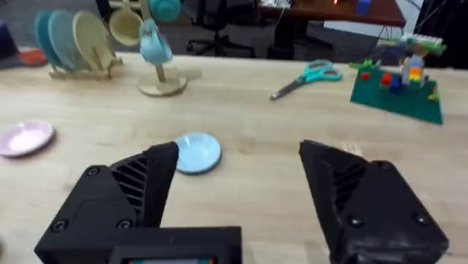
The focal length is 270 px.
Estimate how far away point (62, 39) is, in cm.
52.7
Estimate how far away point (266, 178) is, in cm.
38.6
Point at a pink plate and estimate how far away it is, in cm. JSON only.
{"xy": [26, 136], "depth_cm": 43.1}
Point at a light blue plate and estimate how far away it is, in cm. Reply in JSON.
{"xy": [199, 146], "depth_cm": 42.3}
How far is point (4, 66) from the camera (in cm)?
59.2
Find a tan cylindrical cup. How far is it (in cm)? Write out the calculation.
Location: (126, 21)
Endpoints: (112, 34), (139, 16)
Span in the image = sqrt((139 - 112)**2 + (34 - 16)**2) = 32 px
True span ~ 5.6 cm
Distance from the camera = focal length * true span / span in the image = 270 * 5.6 / 32 = 47.2 cm
